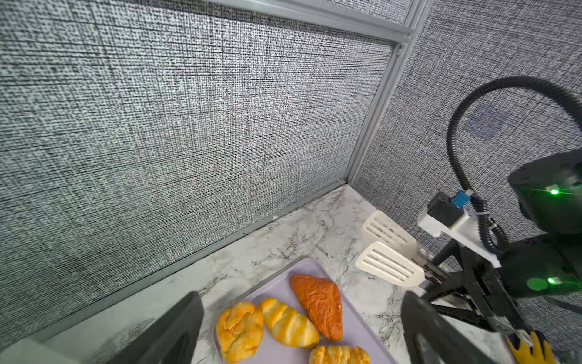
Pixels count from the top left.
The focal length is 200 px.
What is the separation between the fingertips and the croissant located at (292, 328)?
My estimate: 2.5 cm.

